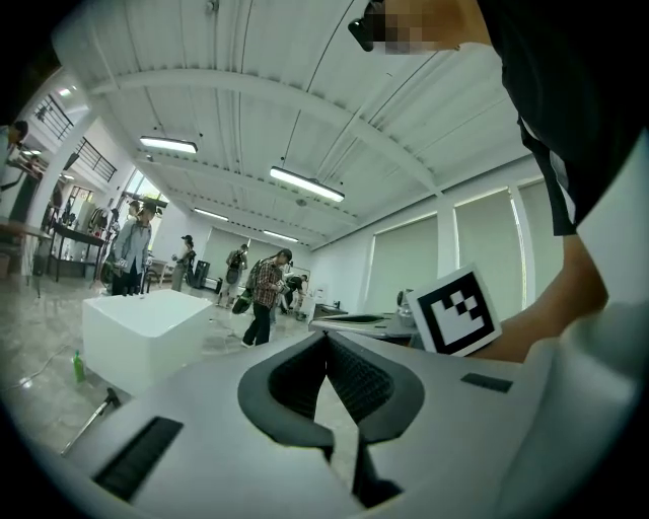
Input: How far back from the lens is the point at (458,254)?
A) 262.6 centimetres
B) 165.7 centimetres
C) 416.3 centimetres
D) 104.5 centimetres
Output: B)
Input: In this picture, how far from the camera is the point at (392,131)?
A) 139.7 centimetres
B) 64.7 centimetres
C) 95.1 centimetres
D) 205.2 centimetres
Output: A)
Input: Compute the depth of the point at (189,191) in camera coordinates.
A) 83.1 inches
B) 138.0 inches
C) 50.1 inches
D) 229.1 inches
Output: B)
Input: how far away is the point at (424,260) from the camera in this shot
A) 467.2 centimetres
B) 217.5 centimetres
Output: B)
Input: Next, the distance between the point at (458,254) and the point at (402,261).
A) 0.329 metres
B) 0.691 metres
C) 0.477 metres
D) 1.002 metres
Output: D)
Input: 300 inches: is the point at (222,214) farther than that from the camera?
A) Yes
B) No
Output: B)
